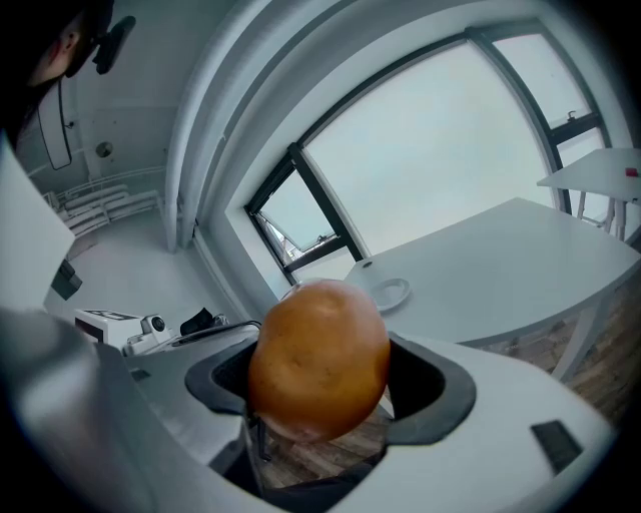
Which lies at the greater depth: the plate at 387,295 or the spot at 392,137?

The farther one is the spot at 392,137.

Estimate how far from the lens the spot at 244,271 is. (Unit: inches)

It's about 66.4 in away.

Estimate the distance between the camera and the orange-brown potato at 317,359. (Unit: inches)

It's about 2.5 in away.

